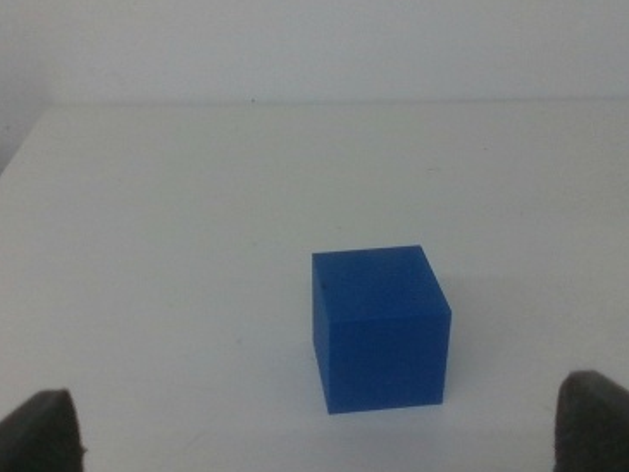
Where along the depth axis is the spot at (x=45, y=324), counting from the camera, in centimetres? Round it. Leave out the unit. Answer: 39
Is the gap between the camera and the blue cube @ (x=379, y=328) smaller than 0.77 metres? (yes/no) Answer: Yes.
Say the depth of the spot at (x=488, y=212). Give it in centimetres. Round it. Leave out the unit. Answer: 49
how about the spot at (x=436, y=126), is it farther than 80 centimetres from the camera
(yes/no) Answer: No.
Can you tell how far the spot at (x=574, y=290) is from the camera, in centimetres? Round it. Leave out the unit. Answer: 41
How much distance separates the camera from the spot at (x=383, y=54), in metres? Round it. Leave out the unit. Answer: 0.62
